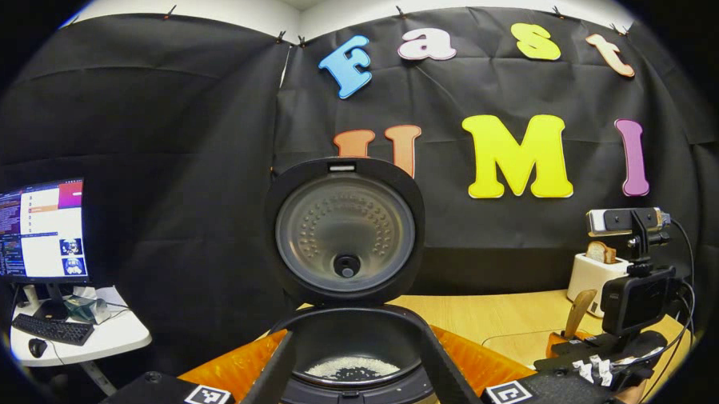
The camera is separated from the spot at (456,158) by 684 mm.
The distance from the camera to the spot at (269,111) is 934 mm.
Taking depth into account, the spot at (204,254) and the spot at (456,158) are 877 mm apart.
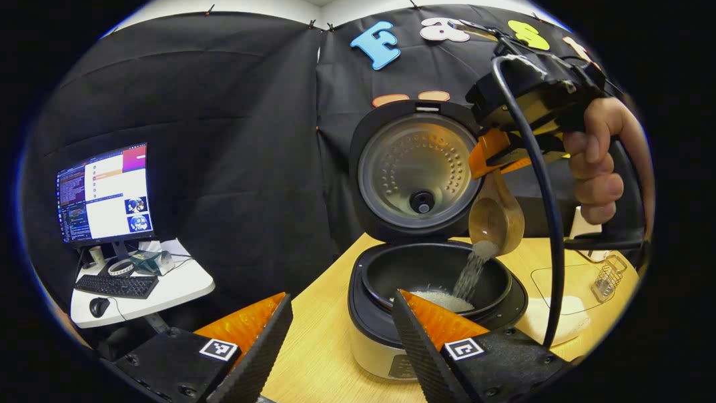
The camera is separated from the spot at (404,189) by 331 mm.
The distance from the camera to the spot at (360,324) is 175 mm.
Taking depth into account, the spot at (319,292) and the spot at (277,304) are 341 mm apart.
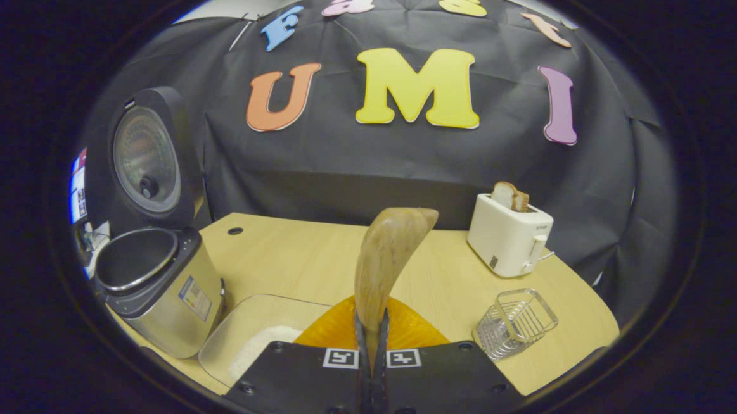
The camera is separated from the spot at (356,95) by 540 mm.
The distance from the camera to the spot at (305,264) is 454 mm.
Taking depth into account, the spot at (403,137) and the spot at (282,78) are 540 mm apart.
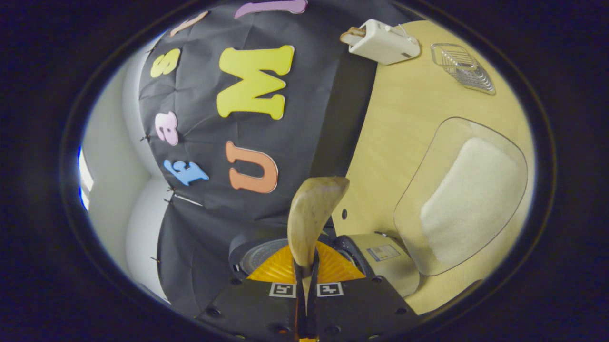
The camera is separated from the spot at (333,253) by 108 mm.
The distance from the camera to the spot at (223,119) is 578 mm.
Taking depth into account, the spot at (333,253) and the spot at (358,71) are 653 mm apart.
